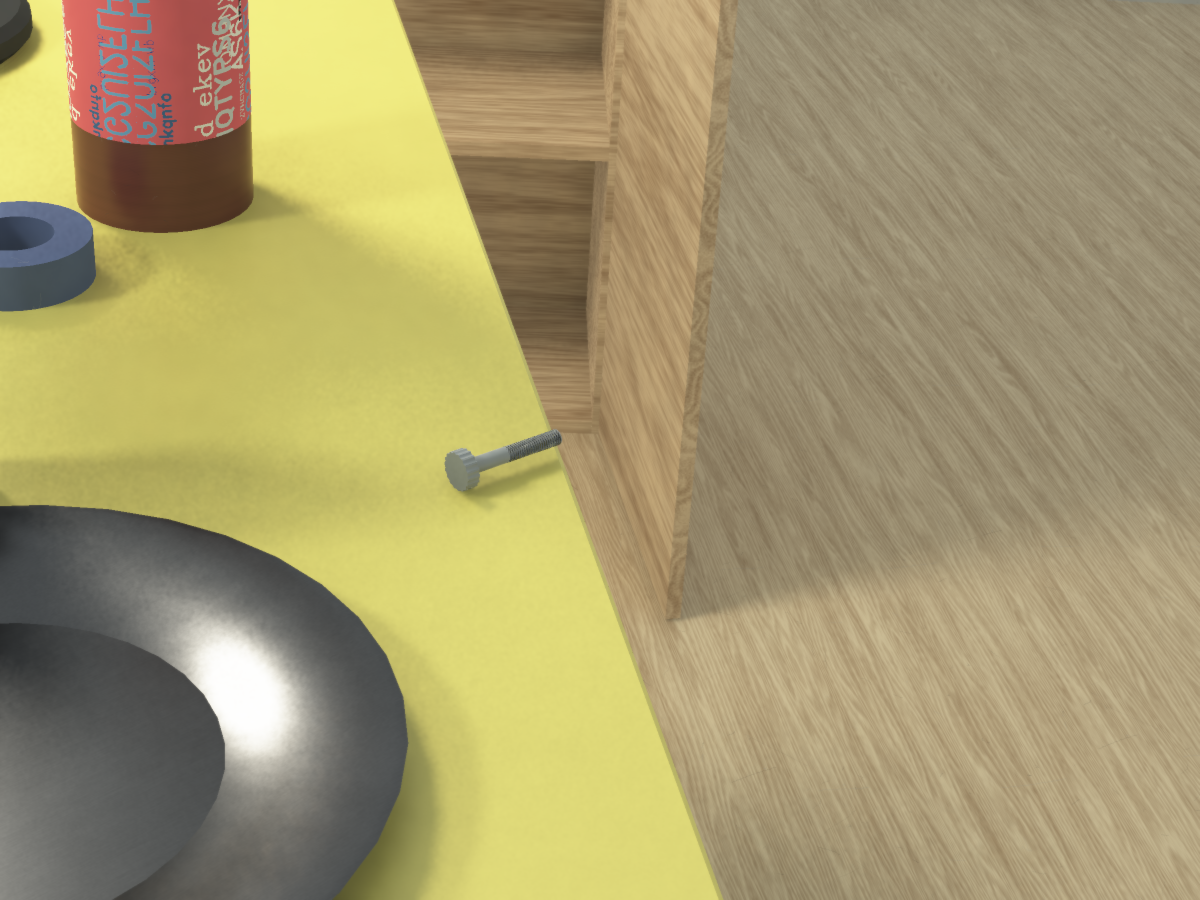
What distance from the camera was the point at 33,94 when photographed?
3.340 ft

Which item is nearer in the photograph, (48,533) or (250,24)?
(48,533)

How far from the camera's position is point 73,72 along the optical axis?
875 mm

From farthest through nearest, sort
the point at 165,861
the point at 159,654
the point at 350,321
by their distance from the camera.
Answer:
the point at 350,321 → the point at 159,654 → the point at 165,861

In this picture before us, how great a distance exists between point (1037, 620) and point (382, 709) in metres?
1.446

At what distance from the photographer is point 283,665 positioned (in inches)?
24.55

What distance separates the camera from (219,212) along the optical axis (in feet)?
2.961

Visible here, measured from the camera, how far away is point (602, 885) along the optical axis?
56.6 centimetres

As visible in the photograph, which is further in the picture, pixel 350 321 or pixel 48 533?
pixel 350 321

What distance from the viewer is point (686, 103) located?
1.759m

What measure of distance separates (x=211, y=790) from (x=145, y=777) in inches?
0.76

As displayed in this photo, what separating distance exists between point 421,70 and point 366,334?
55.95 inches

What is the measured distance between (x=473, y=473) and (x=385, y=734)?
0.151 m

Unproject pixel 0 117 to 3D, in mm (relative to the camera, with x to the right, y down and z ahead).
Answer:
(-281, -156, 991)

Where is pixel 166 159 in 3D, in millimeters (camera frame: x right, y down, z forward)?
(-180, -121, 878)

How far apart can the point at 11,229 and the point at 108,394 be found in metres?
0.123

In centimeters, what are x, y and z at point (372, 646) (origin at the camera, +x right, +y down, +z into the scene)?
(-6.8, 5.8, 62.8)

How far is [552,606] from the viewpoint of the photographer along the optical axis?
2.218 feet

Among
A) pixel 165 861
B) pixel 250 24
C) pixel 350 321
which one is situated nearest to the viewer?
pixel 165 861

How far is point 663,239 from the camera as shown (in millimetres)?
1868

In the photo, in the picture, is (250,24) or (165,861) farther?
(250,24)

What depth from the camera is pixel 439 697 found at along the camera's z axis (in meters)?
0.632

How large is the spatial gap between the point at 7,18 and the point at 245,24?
229 millimetres
